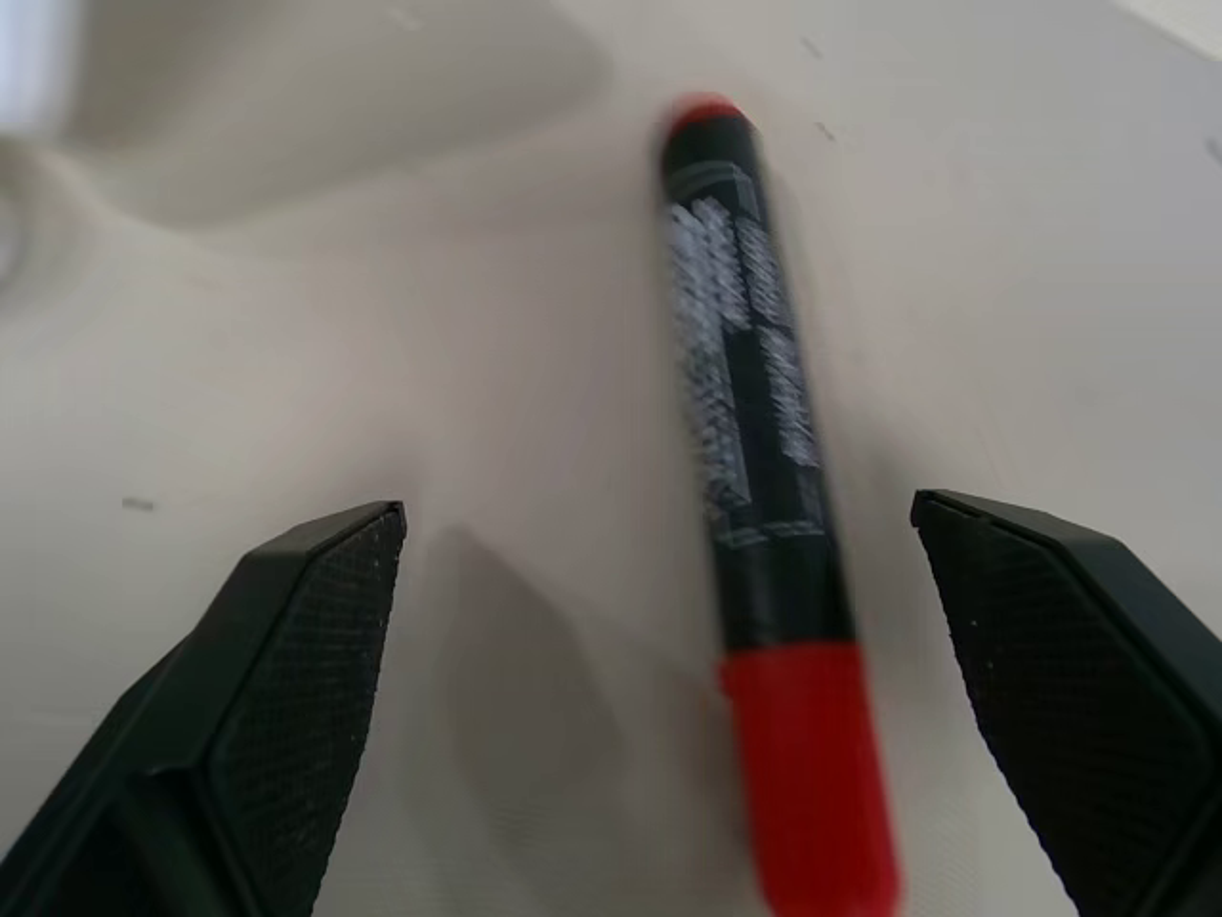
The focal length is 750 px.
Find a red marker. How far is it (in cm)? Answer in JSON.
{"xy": [791, 677], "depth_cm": 9.2}
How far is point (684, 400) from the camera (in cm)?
11.4
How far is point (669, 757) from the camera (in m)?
0.095
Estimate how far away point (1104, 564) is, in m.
0.069
